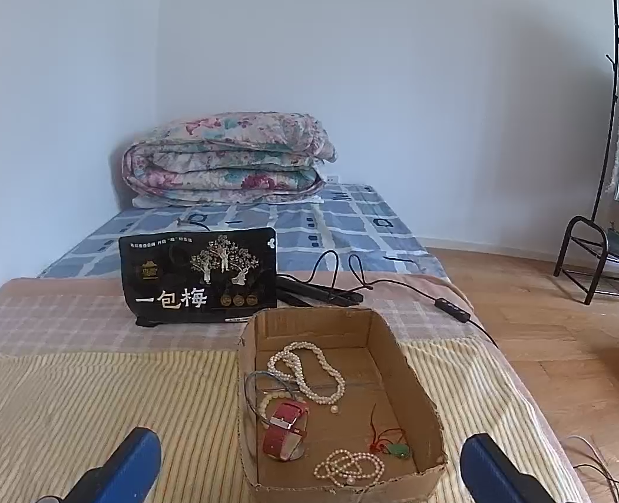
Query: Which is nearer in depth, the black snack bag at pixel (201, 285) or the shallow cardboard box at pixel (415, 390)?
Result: The shallow cardboard box.
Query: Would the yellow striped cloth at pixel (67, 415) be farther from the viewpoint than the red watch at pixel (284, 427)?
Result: Yes.
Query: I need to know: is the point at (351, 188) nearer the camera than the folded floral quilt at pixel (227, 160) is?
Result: No.
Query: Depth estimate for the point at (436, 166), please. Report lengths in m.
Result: About 1.743 meters.
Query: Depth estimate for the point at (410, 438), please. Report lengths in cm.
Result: About 32.2 centimeters.
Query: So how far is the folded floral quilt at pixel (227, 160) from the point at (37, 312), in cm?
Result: About 82.6 centimeters.
